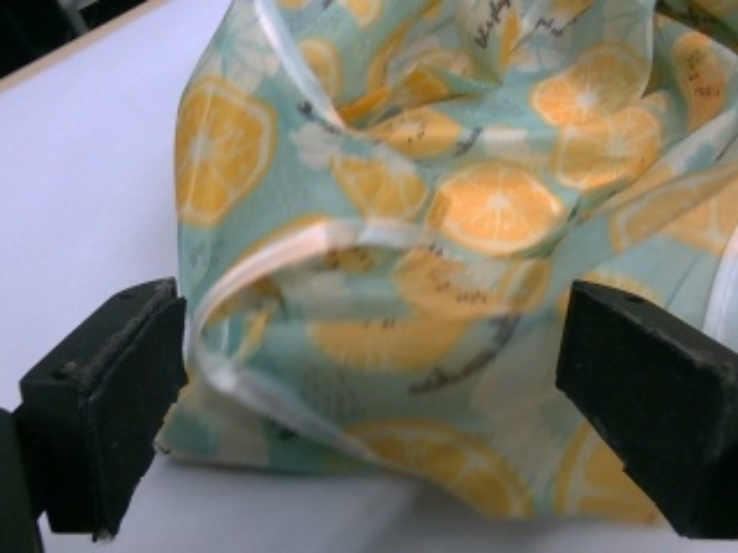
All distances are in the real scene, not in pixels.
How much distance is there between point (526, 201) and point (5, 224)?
0.250m

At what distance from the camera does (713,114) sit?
19.7 cm

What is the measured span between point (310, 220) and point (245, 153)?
0.036m

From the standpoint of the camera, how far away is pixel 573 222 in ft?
0.662

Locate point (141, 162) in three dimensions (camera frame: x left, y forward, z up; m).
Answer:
(0.121, 0.256, 0.061)

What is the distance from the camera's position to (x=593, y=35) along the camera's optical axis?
0.245 meters

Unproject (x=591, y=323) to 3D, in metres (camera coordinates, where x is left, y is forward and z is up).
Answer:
(-0.037, 0.086, -0.008)

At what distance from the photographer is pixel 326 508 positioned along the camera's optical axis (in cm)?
15.1

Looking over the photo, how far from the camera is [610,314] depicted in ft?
0.269

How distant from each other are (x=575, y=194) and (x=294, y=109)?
4.65 inches

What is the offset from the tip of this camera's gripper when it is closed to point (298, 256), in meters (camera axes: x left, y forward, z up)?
(0.018, 0.011, 0.012)

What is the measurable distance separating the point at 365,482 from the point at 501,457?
0.053m

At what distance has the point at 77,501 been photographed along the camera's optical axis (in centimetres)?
6.4

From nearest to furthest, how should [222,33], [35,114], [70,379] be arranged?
1. [70,379]
2. [222,33]
3. [35,114]

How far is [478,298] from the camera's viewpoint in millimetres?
143

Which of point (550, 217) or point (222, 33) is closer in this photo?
point (222, 33)

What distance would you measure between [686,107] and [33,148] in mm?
329

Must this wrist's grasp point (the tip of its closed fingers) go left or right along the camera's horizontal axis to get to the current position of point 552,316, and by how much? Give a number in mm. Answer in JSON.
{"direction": "right", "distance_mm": 33}

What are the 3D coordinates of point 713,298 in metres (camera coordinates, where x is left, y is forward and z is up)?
(-0.073, 0.112, -0.005)

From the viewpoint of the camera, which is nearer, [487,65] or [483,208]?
[483,208]

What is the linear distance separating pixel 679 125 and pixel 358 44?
13.7 centimetres

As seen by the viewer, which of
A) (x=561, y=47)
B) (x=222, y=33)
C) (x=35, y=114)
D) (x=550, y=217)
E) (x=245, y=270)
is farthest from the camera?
(x=35, y=114)

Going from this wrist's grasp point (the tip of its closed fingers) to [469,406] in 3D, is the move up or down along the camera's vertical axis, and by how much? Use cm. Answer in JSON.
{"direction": "down", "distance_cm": 2.2}

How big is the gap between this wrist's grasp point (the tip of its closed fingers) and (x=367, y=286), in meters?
0.028

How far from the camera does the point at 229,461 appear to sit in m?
0.151

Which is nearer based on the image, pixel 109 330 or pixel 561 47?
pixel 109 330

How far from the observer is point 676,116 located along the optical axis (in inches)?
8.66
